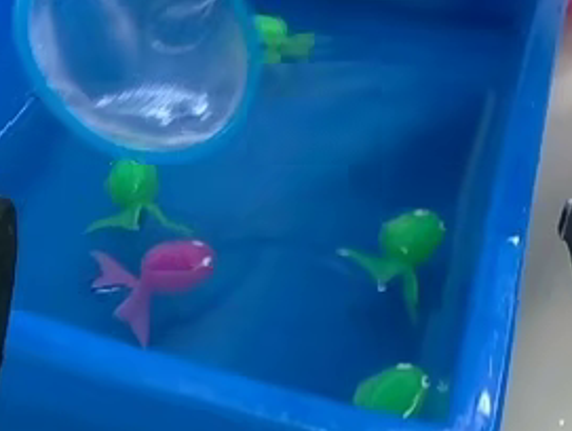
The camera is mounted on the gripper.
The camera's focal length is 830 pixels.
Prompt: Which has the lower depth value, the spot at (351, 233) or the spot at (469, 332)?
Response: spot at (469, 332)

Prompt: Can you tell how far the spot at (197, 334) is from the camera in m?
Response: 0.242

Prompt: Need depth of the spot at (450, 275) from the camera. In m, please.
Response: 0.262

